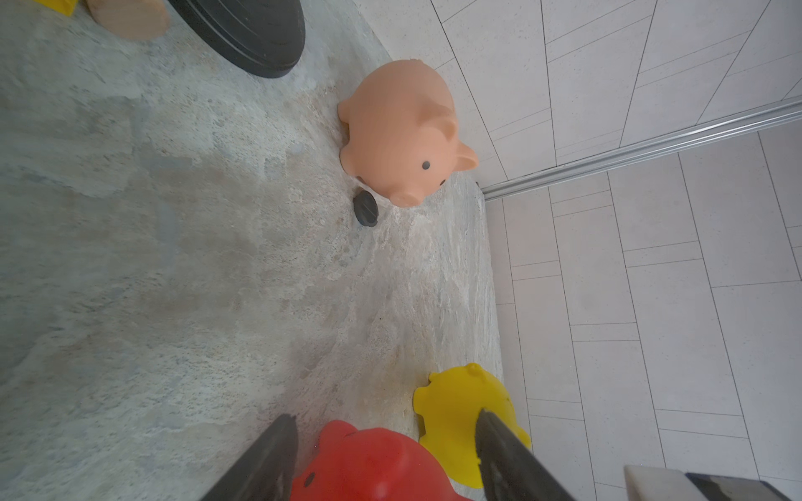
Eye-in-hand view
[request] For which would a laser rangefinder at the camera measure a longer light flight time: the red piggy bank at x=369, y=465 or the peach-pink piggy bank at x=405, y=150?
[reply] the peach-pink piggy bank
[request] If the red piggy bank at x=369, y=465 and the peach-pink piggy bank at x=405, y=150 swapped places, would the red piggy bank at x=369, y=465 end up closer to the camera than it is now?
[reply] no
